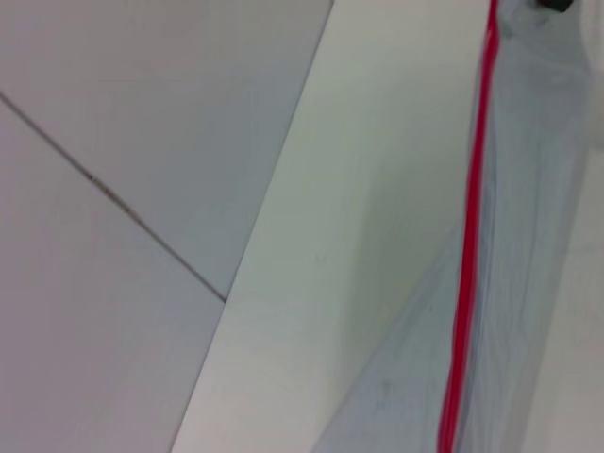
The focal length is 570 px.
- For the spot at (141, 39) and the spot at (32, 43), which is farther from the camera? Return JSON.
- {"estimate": "spot at (141, 39)"}
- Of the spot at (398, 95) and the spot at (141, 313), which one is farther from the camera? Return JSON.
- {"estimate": "spot at (398, 95)"}
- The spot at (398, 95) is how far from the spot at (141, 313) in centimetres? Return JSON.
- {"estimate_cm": 28.8}
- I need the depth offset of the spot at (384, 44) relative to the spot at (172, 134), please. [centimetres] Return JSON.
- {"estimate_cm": 16.3}
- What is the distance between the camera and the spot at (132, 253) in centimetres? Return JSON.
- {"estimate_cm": 36.1}
